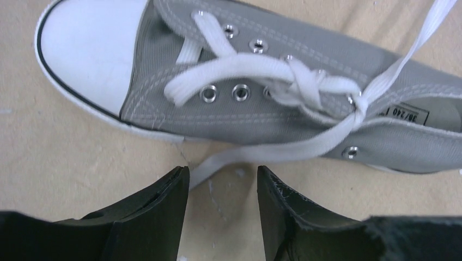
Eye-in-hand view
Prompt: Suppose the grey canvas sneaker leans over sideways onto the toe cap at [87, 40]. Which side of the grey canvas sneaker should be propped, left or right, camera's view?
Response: left

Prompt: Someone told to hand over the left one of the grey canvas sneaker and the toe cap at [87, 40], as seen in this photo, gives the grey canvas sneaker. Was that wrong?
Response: yes

